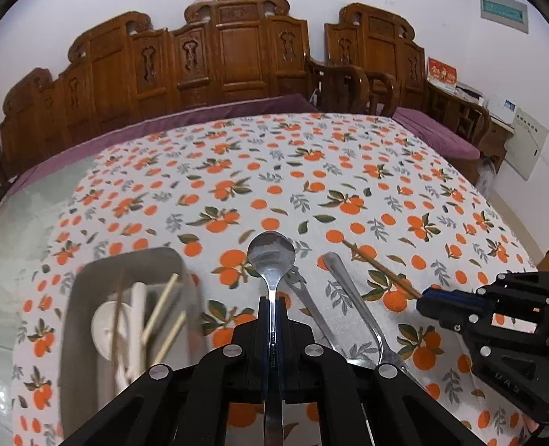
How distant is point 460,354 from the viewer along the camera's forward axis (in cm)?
15.6

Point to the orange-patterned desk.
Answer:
(350, 184)

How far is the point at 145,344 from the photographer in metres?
0.158

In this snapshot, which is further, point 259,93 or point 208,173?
point 259,93

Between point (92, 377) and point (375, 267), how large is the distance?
12.27 inches

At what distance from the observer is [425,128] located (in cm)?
87.2

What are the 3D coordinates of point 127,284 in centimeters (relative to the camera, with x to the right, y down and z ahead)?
(-14.4, 5.7, 19.3)

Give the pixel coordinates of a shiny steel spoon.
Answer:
[272,253]

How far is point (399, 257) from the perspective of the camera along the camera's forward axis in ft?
0.813

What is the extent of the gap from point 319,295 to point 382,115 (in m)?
0.773

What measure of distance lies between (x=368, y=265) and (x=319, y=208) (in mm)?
102

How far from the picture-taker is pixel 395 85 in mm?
638

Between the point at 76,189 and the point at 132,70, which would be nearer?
the point at 76,189

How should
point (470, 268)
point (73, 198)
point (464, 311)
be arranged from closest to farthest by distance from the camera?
point (464, 311)
point (470, 268)
point (73, 198)

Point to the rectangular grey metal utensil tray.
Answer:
[81, 353]

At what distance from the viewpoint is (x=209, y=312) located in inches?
7.97

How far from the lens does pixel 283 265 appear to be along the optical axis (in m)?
0.147

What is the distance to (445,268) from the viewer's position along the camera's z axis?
0.766 feet

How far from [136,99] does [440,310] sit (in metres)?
1.366

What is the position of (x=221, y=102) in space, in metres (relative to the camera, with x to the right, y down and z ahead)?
(-0.264, -0.613, 1.062)
